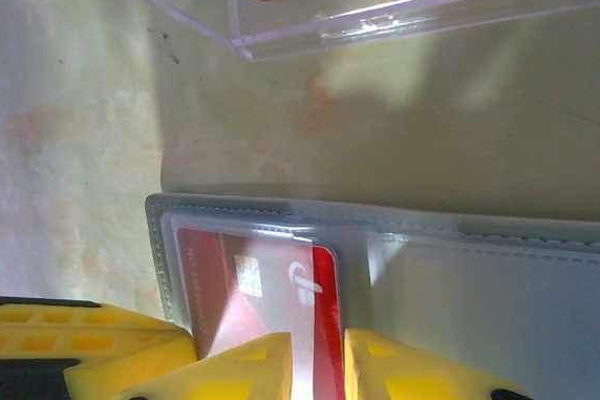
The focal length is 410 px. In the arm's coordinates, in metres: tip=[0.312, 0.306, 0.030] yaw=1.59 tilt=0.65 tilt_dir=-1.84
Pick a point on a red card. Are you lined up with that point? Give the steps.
Red card: at (323, 279)
Going straight down, the gripper lands at: (328, 341)
Error right in the picture ≈ -0.002 m
Error up in the picture ≈ 0.016 m
Picture right, in the arm's axes = (cos(yaw), sin(yaw)) = (cos(1.59), sin(1.59)) = (-0.019, 1.000)
Picture up, in the arm's axes = (-sin(yaw), cos(yaw)) = (-1.000, -0.019)
Move = error right × picture right + error up × picture up = -0.002 × (-0.019, 1.000) + 0.016 × (-1.000, -0.019) = (-0.016, -0.002) m
Goal = tip + move = (0.312, 0.306) + (-0.016, -0.002) = (0.296, 0.304) m
Length of the move = √((-0.016)² + (-0.002)²) = 0.016 m
Lined up (within 0.02 m)? 0.016 < 0.02, so yes
